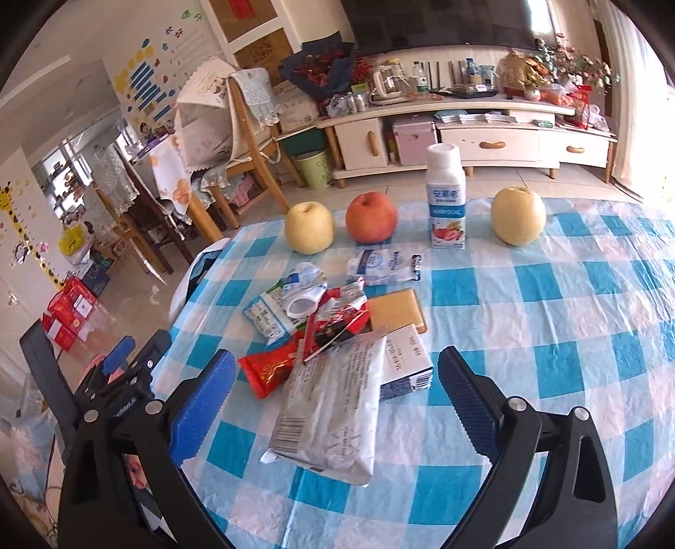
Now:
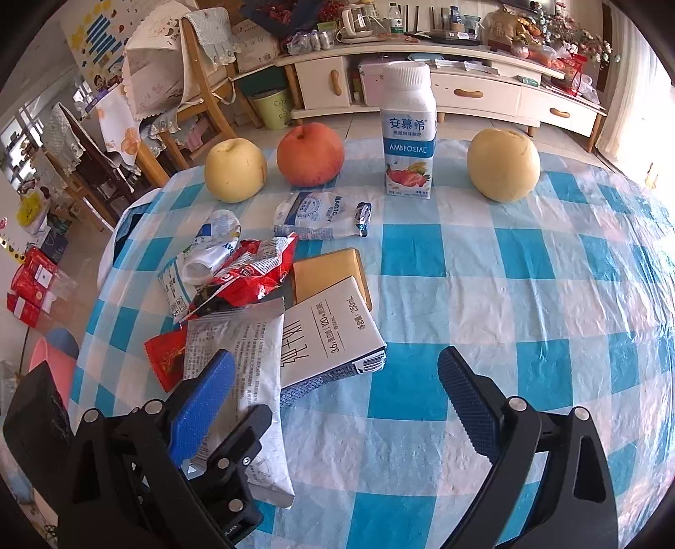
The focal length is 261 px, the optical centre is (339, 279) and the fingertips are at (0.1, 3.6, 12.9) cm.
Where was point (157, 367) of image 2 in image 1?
[255, 378]
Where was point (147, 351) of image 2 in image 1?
[241, 366]
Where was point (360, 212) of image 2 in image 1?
[414, 262]
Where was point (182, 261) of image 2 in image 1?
[272, 298]
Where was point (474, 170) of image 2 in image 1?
[496, 223]
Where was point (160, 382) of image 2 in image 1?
[255, 390]
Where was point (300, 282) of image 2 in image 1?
[373, 313]
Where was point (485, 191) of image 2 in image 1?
[505, 238]
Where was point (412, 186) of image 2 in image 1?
[451, 240]
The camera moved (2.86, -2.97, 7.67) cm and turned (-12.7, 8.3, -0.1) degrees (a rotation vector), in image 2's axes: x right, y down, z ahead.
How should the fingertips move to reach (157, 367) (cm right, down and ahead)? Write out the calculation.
Same point in image 1: (255, 378)
Lens distortion: too large to triangulate
Depth by eye ≈ 17.3 cm
Right of the camera ≈ -15.5 cm
Down from the camera ≈ 7.5 cm
From the fingertips = (right, down, depth) − fingertips = (-15.5, 7.5, 17.3) − (0.1, 3.6, 12.9) = (-15.6, 3.9, 4.4) cm
Between the fingers? no
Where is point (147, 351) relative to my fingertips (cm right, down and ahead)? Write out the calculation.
Same point in image 1: (241, 366)
Lens distortion: too large to triangulate
Depth by eye ≈ 18.0 cm
Right of the camera ≈ -17.3 cm
Down from the camera ≈ 6.5 cm
From the fingertips = (right, down, depth) − fingertips = (-17.3, 6.5, 18.0) − (0.1, 3.6, 12.9) = (-17.4, 2.9, 5.1) cm
Between the fingers? no
